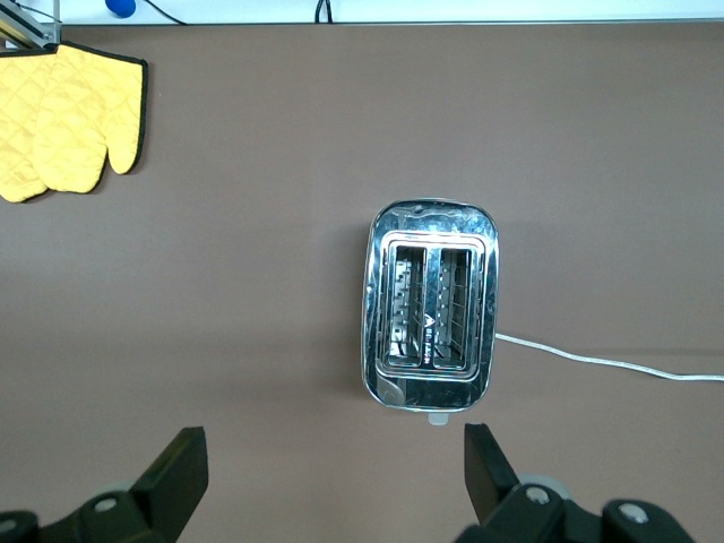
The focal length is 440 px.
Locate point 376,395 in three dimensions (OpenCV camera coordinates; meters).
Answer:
(0.013, 0.141, 0.506)

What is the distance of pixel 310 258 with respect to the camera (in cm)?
68.9

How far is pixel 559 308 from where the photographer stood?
68.0cm

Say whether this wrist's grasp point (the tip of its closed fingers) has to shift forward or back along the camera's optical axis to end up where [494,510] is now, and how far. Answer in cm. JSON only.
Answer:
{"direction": "back", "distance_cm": 5.3}

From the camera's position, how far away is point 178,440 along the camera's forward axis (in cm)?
13.7

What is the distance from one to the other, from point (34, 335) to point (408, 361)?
61.7 cm

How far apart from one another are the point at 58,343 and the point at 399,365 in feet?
1.871

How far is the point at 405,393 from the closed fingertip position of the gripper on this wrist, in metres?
0.353

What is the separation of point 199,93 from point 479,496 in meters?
0.726

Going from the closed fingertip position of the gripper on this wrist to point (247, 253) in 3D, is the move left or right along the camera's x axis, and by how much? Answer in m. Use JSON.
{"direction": "left", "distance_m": 0.175}

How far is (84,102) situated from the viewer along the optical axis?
68.2 centimetres

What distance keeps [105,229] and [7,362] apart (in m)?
0.272

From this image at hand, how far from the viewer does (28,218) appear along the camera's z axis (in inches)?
27.57

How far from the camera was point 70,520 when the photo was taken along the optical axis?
0.100m

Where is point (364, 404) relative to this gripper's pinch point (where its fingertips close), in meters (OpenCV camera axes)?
(0.011, 0.147, 0.526)

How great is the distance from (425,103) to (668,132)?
0.378 metres

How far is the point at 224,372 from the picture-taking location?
69.5 centimetres

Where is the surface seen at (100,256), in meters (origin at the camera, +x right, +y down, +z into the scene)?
(-0.425, -0.027, 0.698)

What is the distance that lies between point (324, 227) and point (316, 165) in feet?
0.323

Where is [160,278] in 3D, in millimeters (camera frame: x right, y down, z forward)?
(-326, 9, 696)

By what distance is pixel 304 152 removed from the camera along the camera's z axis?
2.256 ft

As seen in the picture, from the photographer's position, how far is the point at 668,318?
675mm
